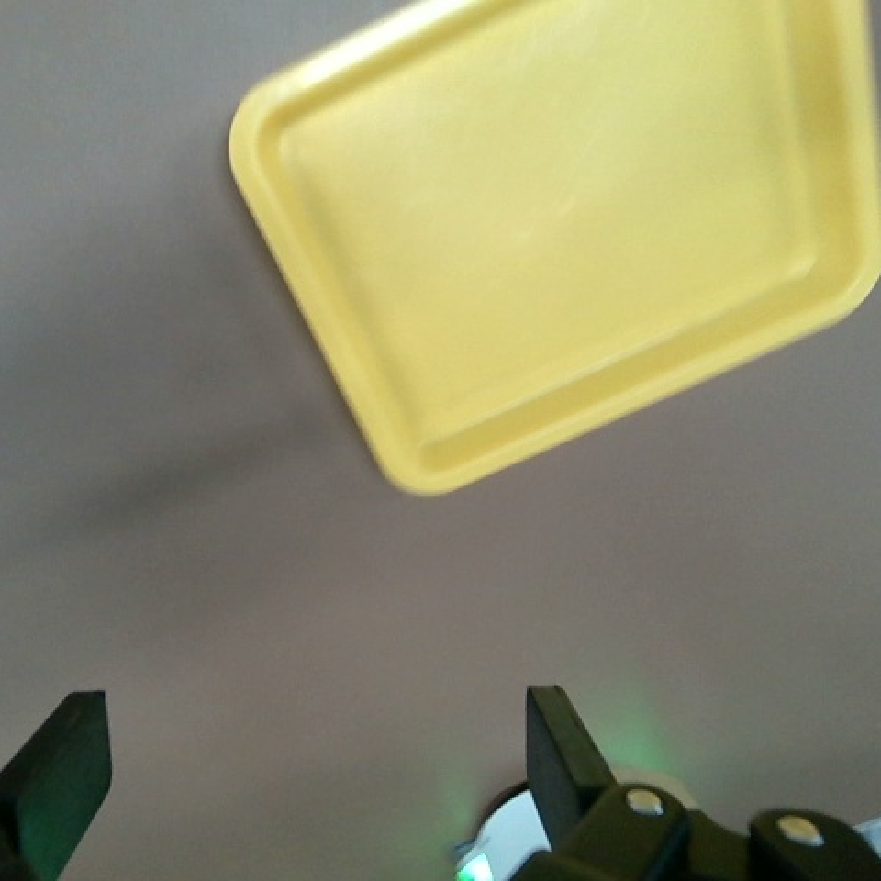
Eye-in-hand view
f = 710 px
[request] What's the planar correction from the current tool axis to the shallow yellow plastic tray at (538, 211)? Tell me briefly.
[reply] Move the gripper 12 centimeters right and 17 centimeters up.
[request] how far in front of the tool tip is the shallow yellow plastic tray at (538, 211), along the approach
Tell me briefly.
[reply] 28 centimeters in the pointing direction.
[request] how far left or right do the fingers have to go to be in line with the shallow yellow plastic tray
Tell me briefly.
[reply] Close to 12 centimeters right.
